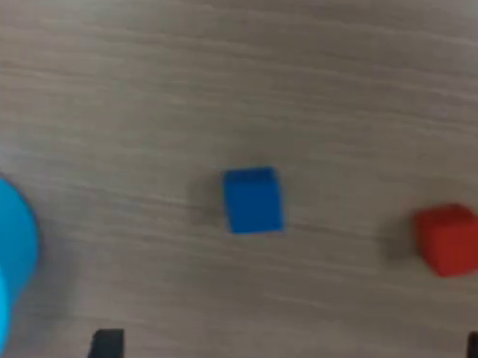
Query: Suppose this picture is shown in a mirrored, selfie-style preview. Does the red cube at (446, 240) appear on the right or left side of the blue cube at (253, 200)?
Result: Left
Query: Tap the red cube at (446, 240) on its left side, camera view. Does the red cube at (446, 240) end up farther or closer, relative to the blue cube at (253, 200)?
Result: Farther
